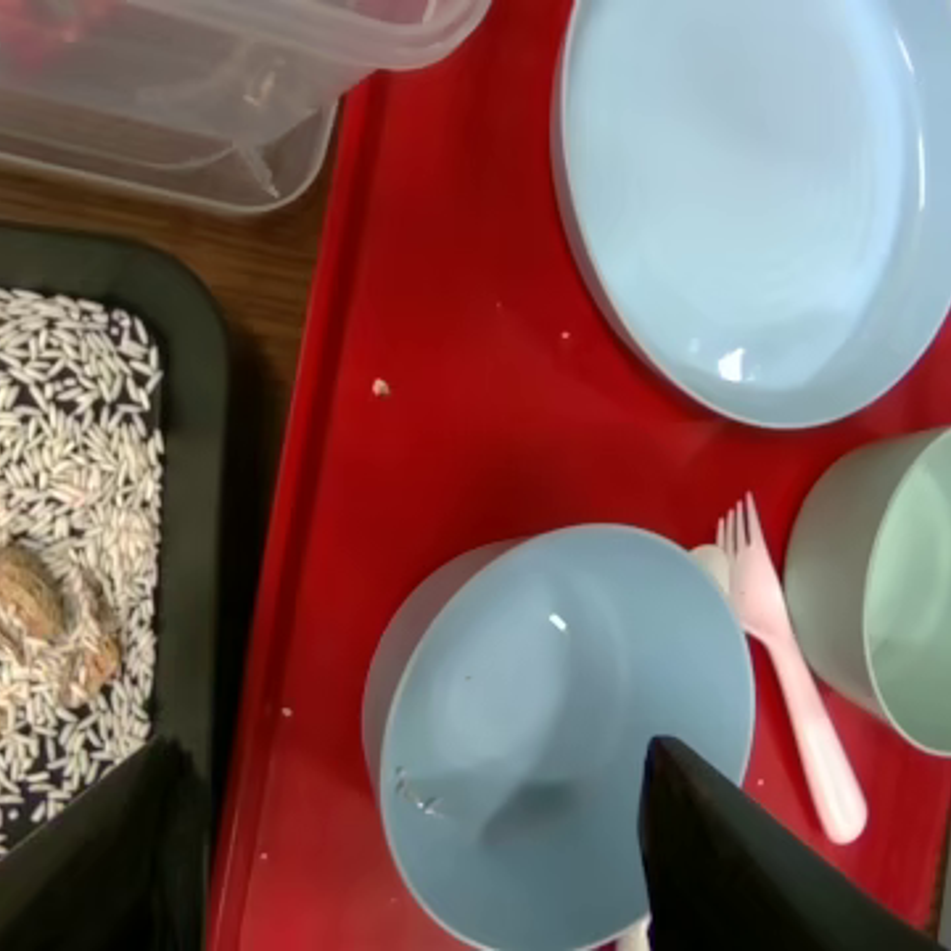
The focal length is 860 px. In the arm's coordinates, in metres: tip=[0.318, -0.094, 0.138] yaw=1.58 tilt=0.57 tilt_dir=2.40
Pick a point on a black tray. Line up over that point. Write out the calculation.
Black tray: pixel (96, 886)
Where the gripper would land: (206, 580)
Gap right in the picture ≈ -0.034 m
Gap up in the picture ≈ 0.002 m
Picture right, in the arm's axes = (cos(yaw), sin(yaw)) = (cos(1.58), sin(1.58)) = (-0.009, 1.000)
Picture up, in the arm's axes = (-sin(yaw), cos(yaw)) = (-1.000, -0.009)
Move = gap right × picture right + gap up × picture up = -0.034 × (-0.009, 1.000) + 0.002 × (-1.000, -0.009) = (-0.002, -0.034) m
Target = tip + move = (0.318, -0.094) + (-0.002, -0.034) = (0.316, -0.128) m
Distance to move = √((-0.002)² + (-0.034)²) = 0.034 m
Already lined up (within 0.02 m)? 0.034 ≥ 0.02, so no
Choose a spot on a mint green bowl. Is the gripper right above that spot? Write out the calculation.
Mint green bowl: pixel (936, 566)
Where the gripper would land: (206, 580)
Gap right in the picture ≈ 0.292 m
Gap up in the picture ≈ -0.013 m
Picture right, in the arm's axes = (cos(yaw), sin(yaw)) = (cos(1.58), sin(1.58)) = (-0.009, 1.000)
Picture up, in the arm's axes = (-sin(yaw), cos(yaw)) = (-1.000, -0.009)
Move = gap right × picture right + gap up × picture up = 0.292 × (-0.009, 1.000) + (-0.013) × (-1.000, -0.009) = (0.010, 0.292) m
Target = tip + move = (0.318, -0.094) + (0.010, 0.292) = (0.328, 0.198) m
Distance to move = √(0.010² + 0.292²) = 0.292 m
Lined up (within 0.02 m)? 0.292 ≥ 0.02, so no
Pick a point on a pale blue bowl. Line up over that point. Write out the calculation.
Pale blue bowl: pixel (561, 656)
Where the gripper would land: (206, 580)
Gap right in the picture ≈ 0.113 m
Gap up in the picture ≈ -0.032 m
Picture right, in the arm's axes = (cos(yaw), sin(yaw)) = (cos(1.58), sin(1.58)) = (-0.009, 1.000)
Picture up, in the arm's axes = (-sin(yaw), cos(yaw)) = (-1.000, -0.009)
Move = gap right × picture right + gap up × picture up = 0.113 × (-0.009, 1.000) + (-0.032) × (-1.000, -0.009) = (0.031, 0.113) m
Target = tip + move = (0.318, -0.094) + (0.031, 0.113) = (0.349, 0.019) m
Distance to move = √(0.031² + 0.113²) = 0.117 m
Already lined up (within 0.02 m)? 0.117 ≥ 0.02, so no
